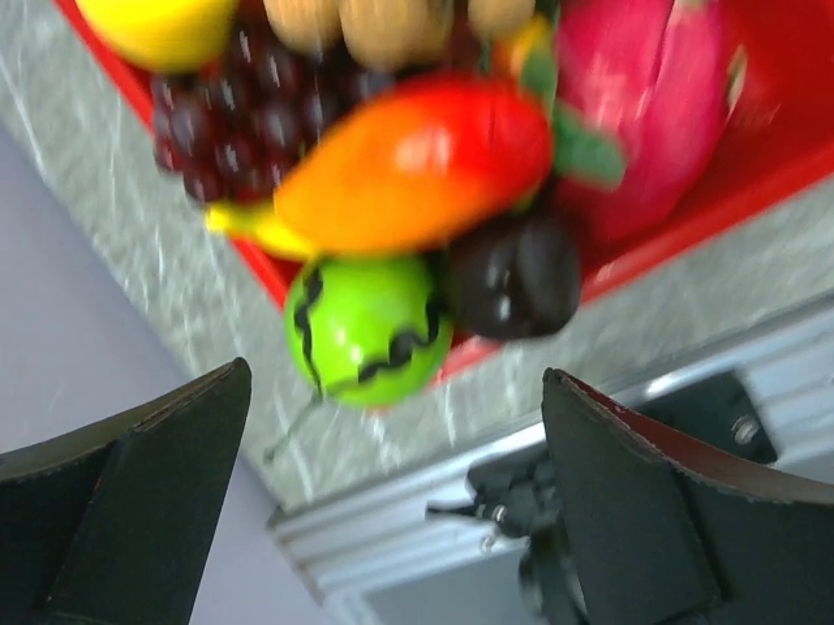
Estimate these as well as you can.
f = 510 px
Question: Taking the top-left corner as the origin, which would have the minimum y pixel coordinate, the mango or the dark round fruit @ 510,274?
Answer: The mango.

Question: Scanning the photo from top to bottom, which of the dark round fruit @ 510,274 or the mango would you reach last?
Answer: The dark round fruit.

